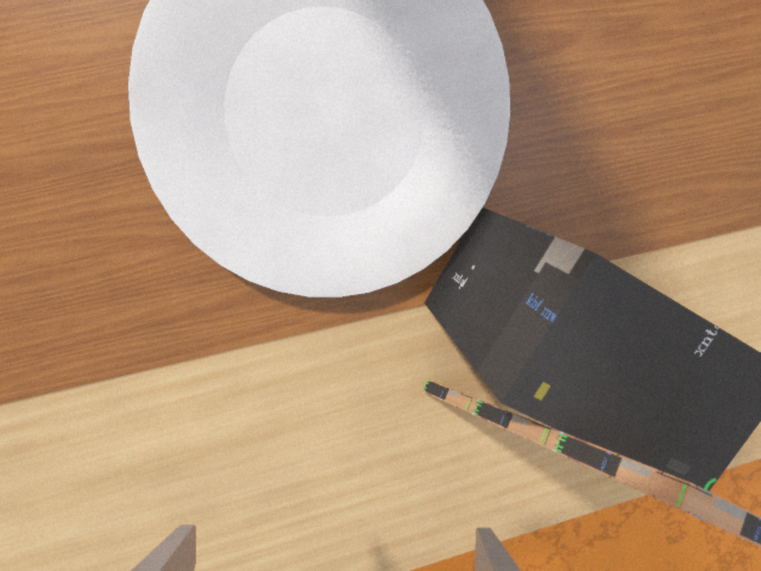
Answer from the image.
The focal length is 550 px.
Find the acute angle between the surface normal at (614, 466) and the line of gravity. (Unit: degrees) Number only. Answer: 90
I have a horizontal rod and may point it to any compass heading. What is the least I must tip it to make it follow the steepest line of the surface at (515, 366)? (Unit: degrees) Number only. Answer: 89
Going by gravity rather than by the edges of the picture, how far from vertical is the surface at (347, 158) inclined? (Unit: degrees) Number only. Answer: 90
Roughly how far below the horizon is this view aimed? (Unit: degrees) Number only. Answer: 72
